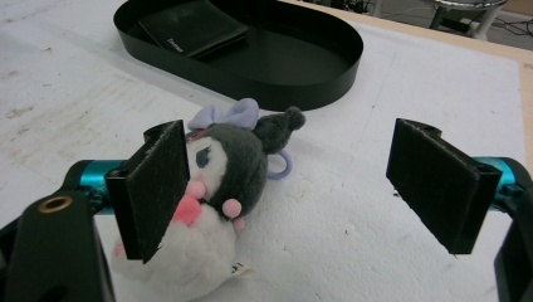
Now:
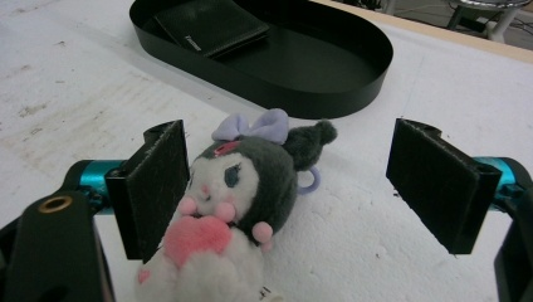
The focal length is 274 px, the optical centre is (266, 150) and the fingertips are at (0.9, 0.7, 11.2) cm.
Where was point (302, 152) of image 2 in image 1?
[270, 136]
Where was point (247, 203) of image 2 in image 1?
[216, 181]
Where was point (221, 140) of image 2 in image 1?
[196, 129]
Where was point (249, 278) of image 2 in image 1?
[219, 249]
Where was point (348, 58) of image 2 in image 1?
[324, 54]
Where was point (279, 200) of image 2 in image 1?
[248, 179]
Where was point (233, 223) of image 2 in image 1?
[203, 200]
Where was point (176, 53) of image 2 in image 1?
[159, 55]
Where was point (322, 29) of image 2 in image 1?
[299, 29]
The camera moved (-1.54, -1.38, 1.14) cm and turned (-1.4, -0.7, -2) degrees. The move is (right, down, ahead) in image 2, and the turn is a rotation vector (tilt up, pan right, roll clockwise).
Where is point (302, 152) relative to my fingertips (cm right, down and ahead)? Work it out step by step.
Match in image 1: (270, 136)
Lens distortion: small
Without the rotation = (270, 136) rotated by (1.4, 0.7, 2) degrees = (274, 129)
Shift in x = 274 - 302 = -28 px
Pixels from centre = 274 - 266 = 8 px
Depth = (focal length * move right - pixels from centre * move ahead) / shift = (274 * (-1.54) - 8 * 1.14) / (-28) = (-421.96 - 9.12) / (-28) = -431.08 / (-28) = 15.4 cm
Right of the camera = (x - centre x) * depth / focal length = (302 - 266) * 15.4 / 274 = 2.0 cm
Down from the camera = (y - centre y) * depth / focal length = (152 - 150) * 15.4 / 274 = 0.1 cm
Offset = (right, down, depth) - fingertips = (2.0, 0.1, 15.4) - (0.9, 0.7, 11.2) = (1.1, -0.6, 4.2) cm
Is that point where the fingertips would close? no
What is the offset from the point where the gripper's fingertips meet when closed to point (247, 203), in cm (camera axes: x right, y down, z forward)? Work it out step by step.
Match in image 1: (216, 181)
Lens distortion: small
Without the rotation = (216, 181) rotated by (1.4, 0.7, 2) degrees = (219, 172)
Shift in y = 172 - 203 = -31 px
Pixels from centre = 172 - 150 = 22 px
Depth = (focal length * move down - pixels from centre * move ahead) / shift = (274 * (-1.38) - 22 * 1.14) / (-31) = (-378.12 - 25.08) / (-31) = -403.2 / (-31) = 13.0 cm
Right of the camera = (x - centre x) * depth / focal length = (247 - 266) * 13.0 / 274 = -0.9 cm
Down from the camera = (y - centre y) * depth / focal length = (203 - 150) * 13.0 / 274 = 2.5 cm
Offset = (right, down, depth) - fingertips = (-0.9, 2.5, 13.0) - (0.9, 0.7, 11.2) = (-1.8, 1.8, 1.8) cm
Is that point where the fingertips would close? no
